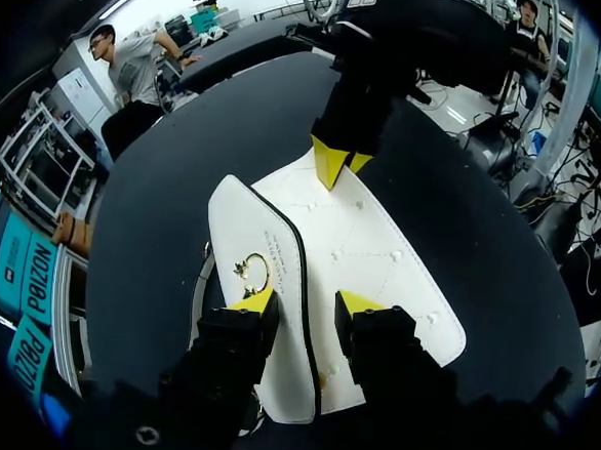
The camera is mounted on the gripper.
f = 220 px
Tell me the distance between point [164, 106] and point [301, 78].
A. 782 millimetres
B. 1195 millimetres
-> B
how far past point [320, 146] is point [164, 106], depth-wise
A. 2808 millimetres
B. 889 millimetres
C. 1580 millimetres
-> B
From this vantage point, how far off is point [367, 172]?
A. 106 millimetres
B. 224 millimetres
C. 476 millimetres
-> B
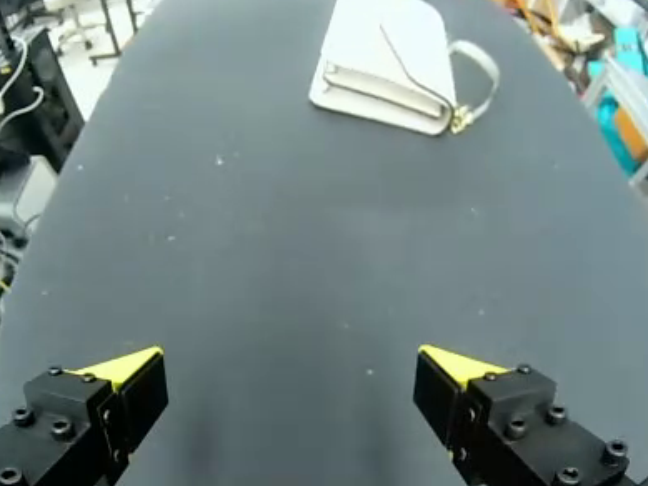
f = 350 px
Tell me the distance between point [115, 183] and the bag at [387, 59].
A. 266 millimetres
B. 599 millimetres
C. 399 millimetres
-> A
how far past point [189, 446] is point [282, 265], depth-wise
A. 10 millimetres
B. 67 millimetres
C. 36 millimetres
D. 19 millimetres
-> B
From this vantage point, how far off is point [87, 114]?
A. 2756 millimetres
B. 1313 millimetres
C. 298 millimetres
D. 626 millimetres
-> B
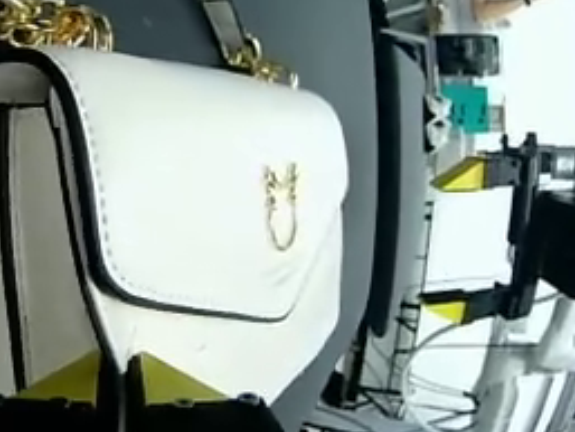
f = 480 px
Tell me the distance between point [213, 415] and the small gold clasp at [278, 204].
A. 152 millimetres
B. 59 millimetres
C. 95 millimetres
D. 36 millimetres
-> C
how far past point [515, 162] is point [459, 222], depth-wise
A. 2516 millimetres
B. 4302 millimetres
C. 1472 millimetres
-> B
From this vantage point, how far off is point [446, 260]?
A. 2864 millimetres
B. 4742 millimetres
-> B
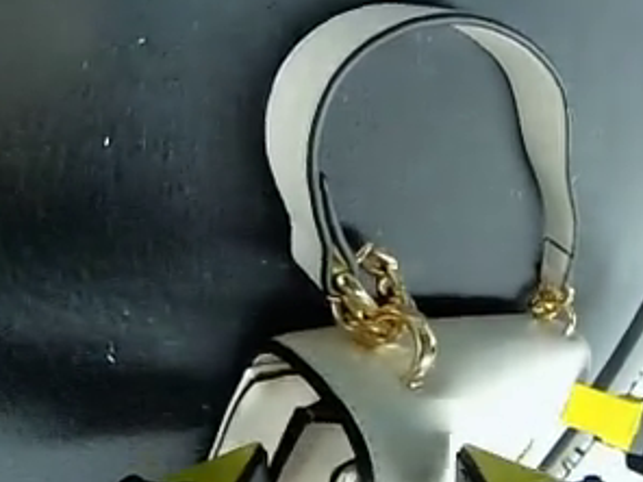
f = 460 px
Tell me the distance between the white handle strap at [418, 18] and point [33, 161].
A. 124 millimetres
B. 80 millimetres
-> B
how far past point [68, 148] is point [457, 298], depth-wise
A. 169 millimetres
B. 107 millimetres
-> B
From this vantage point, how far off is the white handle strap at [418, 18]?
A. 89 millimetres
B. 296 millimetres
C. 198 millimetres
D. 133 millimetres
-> A
